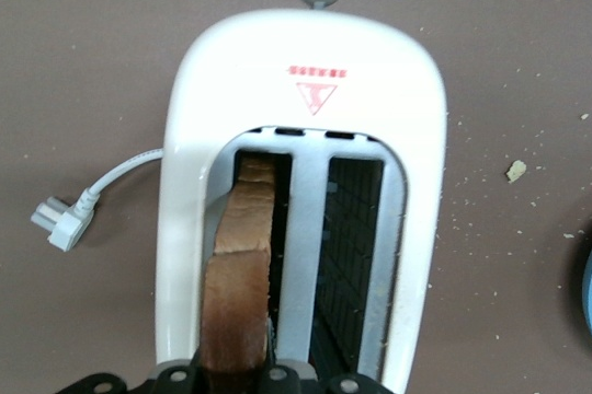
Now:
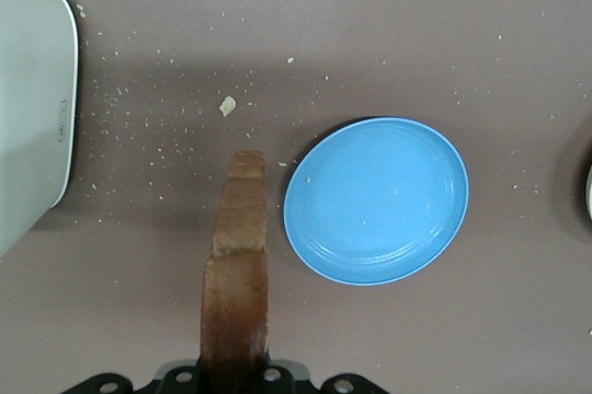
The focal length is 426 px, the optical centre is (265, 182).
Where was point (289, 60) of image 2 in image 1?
[584, 117]
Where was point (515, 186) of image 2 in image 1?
out of view
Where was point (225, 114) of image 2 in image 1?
[511, 181]
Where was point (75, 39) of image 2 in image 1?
hidden
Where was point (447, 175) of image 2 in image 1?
out of view
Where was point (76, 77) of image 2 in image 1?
hidden
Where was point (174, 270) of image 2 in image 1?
[433, 378]
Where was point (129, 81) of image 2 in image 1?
hidden
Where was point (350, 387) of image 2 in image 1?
on the gripper
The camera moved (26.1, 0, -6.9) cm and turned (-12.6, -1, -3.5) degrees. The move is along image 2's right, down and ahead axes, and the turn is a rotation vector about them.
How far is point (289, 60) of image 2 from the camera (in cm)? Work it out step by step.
In image 1: (584, 117)
Lens distortion: small
Without the rotation = (584, 117) rotated by (12.6, 1, 3.5) degrees = (621, 36)
Parallax in x = 621 - 289 = 332 px
Pixels from centre = 621 - 265 = 356 px
Depth = (focal length × move right - pixels from centre × move ahead) / parallax = (426 × 26.1 - 356 × (-6.9)) / 332 = (11118.6 - (-2456.4)) / 332 = 13575 / 332 = 40.9 cm
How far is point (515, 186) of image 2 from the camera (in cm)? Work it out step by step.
In image 1: out of view, so can't triangulate
Depth ≈ 47.5 cm
